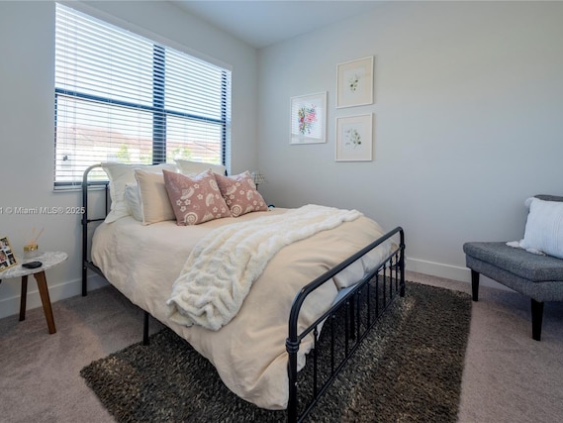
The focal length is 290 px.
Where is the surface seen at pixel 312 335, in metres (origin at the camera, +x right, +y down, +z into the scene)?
(0.12, 0.50, 1.17)

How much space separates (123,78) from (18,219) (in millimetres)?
1438

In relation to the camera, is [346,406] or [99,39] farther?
[99,39]

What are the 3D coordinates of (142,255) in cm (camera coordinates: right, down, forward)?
(-82, 26, 168)

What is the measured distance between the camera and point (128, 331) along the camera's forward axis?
1.79m

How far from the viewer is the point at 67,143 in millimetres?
2223

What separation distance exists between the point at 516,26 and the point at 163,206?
3125 millimetres

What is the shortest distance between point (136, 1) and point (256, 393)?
10.5ft

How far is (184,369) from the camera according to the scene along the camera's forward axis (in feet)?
4.72

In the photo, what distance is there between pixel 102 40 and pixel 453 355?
3411mm

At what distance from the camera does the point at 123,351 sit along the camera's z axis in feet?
5.16

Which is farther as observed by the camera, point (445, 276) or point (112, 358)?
point (445, 276)

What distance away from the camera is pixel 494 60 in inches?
96.0

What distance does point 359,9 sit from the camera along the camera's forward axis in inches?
116

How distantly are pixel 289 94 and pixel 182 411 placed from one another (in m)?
3.37

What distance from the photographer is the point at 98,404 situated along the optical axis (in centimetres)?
122

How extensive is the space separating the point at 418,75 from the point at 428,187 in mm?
1071

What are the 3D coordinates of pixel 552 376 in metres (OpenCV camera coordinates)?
(1.36, 0.83, 1.47)

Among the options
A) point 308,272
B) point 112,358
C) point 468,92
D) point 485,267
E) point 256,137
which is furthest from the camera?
point 256,137

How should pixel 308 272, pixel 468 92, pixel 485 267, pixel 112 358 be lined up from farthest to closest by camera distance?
pixel 468 92, pixel 485 267, pixel 112 358, pixel 308 272

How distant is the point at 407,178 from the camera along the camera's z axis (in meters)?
2.89

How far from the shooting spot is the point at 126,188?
2.20 metres

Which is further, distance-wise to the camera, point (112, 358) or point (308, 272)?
point (112, 358)
